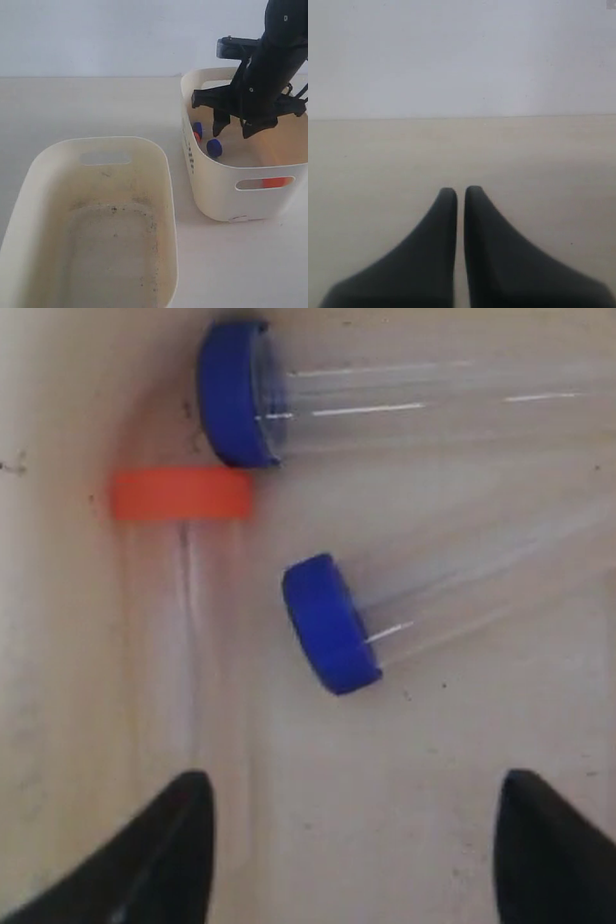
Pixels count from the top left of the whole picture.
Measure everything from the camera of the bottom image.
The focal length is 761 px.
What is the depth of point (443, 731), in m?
0.205
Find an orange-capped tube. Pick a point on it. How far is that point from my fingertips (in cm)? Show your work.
Where the fingertips would meet: pixel (358, 826), depth ≈ 12.0 cm
Orange-capped tube: pixel (178, 493), depth ≈ 19.1 cm
Forward = object depth − fingertip depth = 19.1 − 12.0 = 7.1 cm
Right of the fingertips ≈ -4.5 cm
Down from the fingertips ≈ -6.5 cm
Distance = √(forward² + right² + down²) = √(7.1² + (-4.5)² + (-6.5)²) = 10.6 cm
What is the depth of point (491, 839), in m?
0.205
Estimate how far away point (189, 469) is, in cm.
19.2
